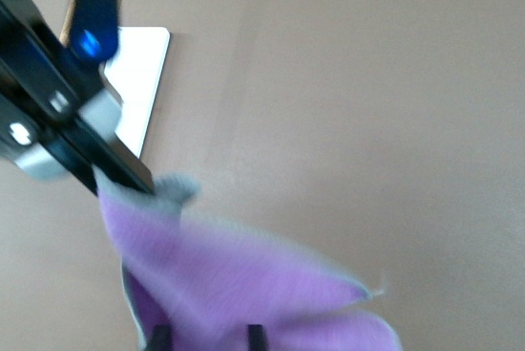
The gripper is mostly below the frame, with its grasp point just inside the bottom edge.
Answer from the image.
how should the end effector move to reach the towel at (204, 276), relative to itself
Left: 0.4 cm / up: 2.1 cm / forward: 2.8 cm
